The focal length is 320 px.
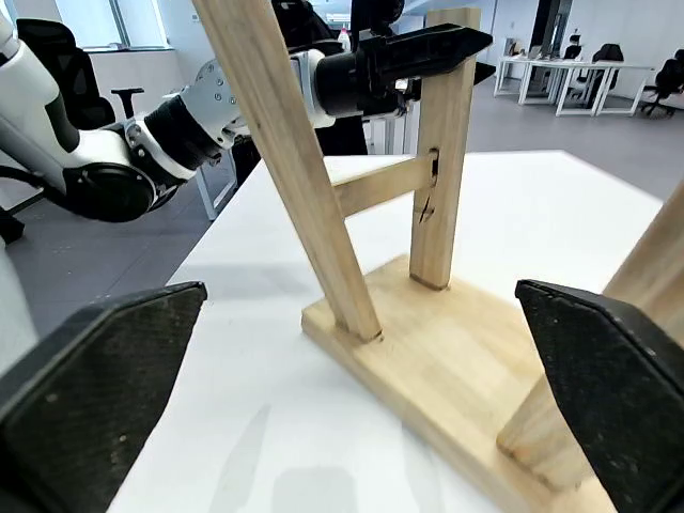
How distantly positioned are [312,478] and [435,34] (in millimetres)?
290

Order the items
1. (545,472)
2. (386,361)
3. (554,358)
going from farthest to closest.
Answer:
(386,361) → (545,472) → (554,358)

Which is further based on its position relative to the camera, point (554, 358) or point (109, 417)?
point (554, 358)

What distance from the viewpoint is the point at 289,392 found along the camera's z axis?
0.809 ft

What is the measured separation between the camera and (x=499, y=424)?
198mm

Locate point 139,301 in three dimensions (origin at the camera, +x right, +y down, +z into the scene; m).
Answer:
(-0.047, 0.006, 0.070)

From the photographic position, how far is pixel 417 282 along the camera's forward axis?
12.82 inches

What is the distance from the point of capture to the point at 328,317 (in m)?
0.280

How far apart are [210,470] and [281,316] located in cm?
14.1

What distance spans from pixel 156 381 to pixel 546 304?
0.097m

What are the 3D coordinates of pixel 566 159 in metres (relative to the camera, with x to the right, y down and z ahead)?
(0.444, -0.234, 0.679)

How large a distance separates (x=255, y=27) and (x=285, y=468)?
240mm

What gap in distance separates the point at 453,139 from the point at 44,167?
0.322m

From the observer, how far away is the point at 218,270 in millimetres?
393

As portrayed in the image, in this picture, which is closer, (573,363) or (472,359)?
(573,363)

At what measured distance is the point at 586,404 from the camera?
2.75 inches

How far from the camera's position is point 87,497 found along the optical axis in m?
0.056

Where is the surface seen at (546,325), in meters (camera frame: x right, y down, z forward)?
(0.050, 0.014, 0.084)

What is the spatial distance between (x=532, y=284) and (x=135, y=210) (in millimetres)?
334

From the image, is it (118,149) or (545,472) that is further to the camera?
(118,149)

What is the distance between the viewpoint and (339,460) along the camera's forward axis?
0.205m

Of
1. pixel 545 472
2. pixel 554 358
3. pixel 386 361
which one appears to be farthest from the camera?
pixel 386 361

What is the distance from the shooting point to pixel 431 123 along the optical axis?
24.9 cm
